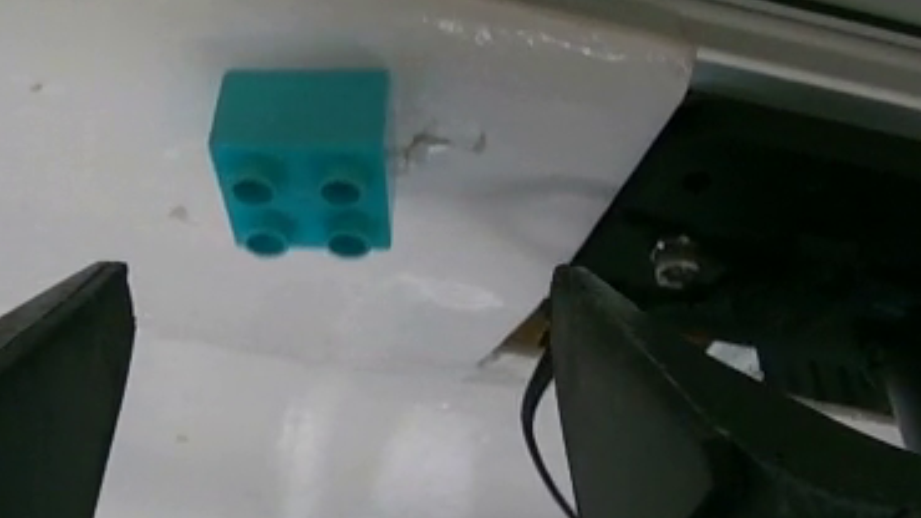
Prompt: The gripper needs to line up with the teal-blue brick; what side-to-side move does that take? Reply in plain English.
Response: About 0.8 cm to the left.

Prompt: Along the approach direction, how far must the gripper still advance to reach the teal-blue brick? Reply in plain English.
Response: 3.4 cm more.

